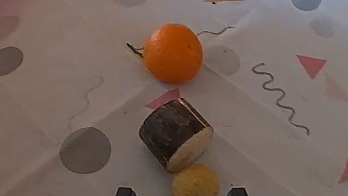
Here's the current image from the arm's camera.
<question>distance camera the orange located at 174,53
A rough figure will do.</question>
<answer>about 8 inches</answer>
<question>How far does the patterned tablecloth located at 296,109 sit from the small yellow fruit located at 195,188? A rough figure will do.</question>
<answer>about 4 inches</answer>
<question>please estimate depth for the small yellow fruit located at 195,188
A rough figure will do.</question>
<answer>about 7 inches</answer>
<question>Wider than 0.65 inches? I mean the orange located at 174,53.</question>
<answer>yes</answer>
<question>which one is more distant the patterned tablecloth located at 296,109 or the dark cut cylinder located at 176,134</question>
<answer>the patterned tablecloth</answer>
